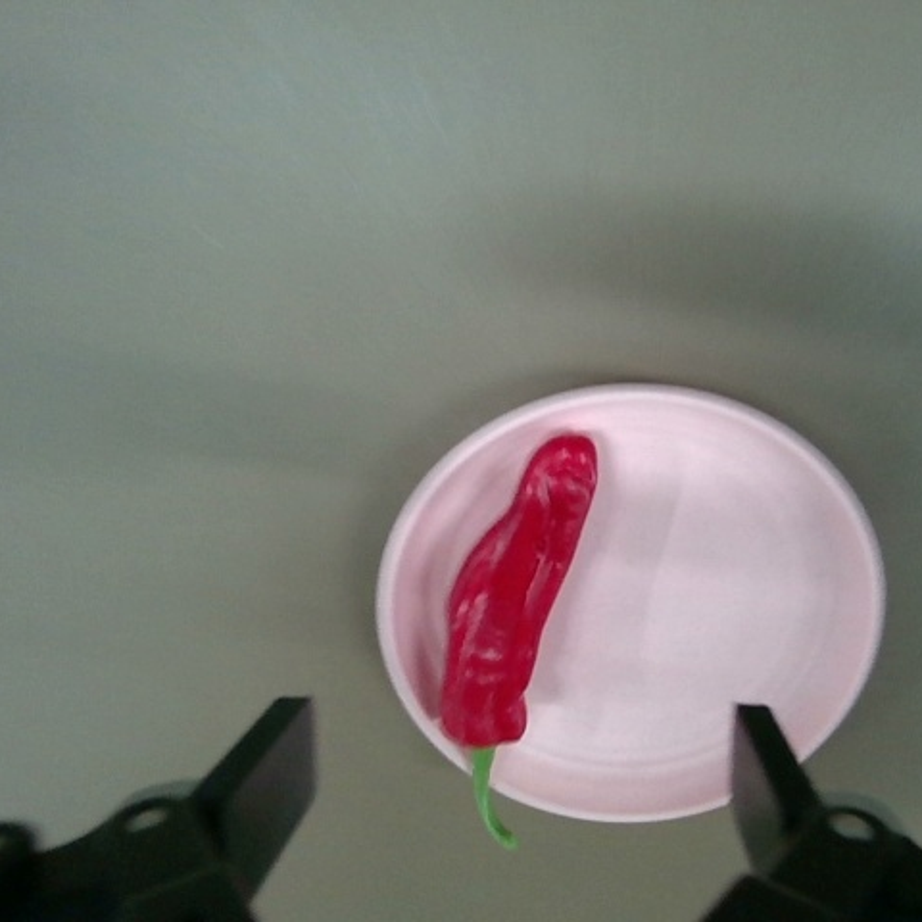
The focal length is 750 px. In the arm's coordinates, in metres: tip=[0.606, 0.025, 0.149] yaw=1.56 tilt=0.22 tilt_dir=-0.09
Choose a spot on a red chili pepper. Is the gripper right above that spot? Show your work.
Red chili pepper: at (511, 575)
Spot straight below the gripper: (547, 536)
Offset right in the picture ≈ -0.014 m
Offset up in the picture ≈ -0.015 m
Picture right, in the arm's axes = (cos(yaw), sin(yaw)) = (cos(1.56), sin(1.56)) = (0.011, 1.000)
Picture up, in the arm's axes = (-sin(yaw), cos(yaw)) = (-1.000, 0.011)
Move = offset right × picture right + offset up × picture up = -0.014 × (0.011, 1.000) + (-0.015) × (-1.000, 0.011) = (0.015, -0.014) m
New position = tip + move = (0.606, 0.025) + (0.015, -0.014) = (0.621, 0.011) m
Length of the move = √(0.015² + (-0.014)²) = 0.021 m
Lined up (within 0.02 m)? 0.021 ≥ 0.02, so no
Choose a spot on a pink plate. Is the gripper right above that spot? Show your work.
Pink plate: at (725, 584)
Spot straight below the gripper: (547, 536)
Offset right in the picture ≈ 0.071 m
Offset up in the picture ≈ -0.031 m
Picture right, in the arm's axes = (cos(yaw), sin(yaw)) = (cos(1.56), sin(1.56)) = (0.011, 1.000)
Picture up, in the arm's axes = (-sin(yaw), cos(yaw)) = (-1.000, 0.011)
Move = offset right × picture right + offset up × picture up = 0.071 × (0.011, 1.000) + (-0.031) × (-1.000, 0.011) = (0.032, 0.071) m
New position = tip + move = (0.606, 0.025) + (0.032, 0.071) = (0.638, 0.096) m
Length of the move = √(0.032² + 0.071²) = 0.078 m
Lined up (within 0.02 m)? 0.078 ≥ 0.02, so no
